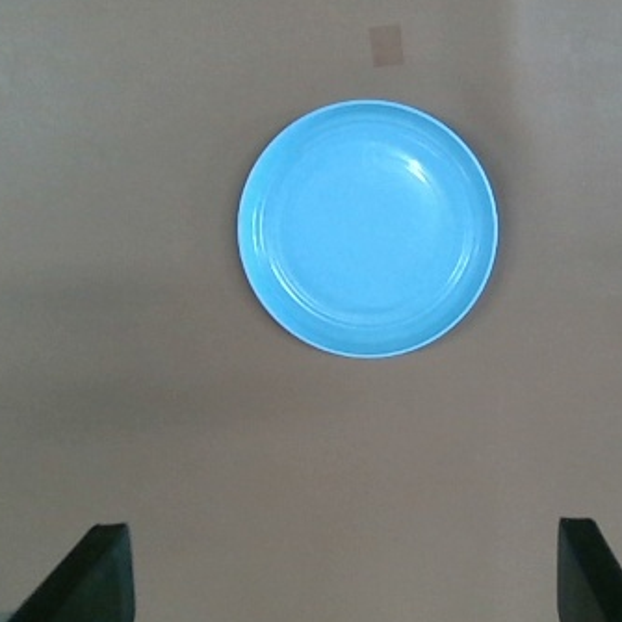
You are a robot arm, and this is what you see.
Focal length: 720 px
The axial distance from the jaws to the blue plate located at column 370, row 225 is 0.411 meters.
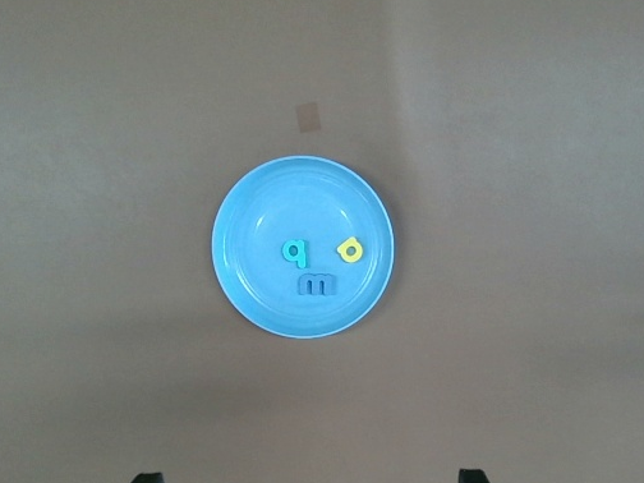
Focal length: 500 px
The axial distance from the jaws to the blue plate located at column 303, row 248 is 0.397 meters.
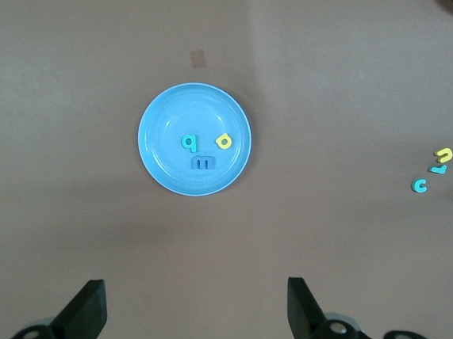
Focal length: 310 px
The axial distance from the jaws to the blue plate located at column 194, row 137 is 0.396 meters.
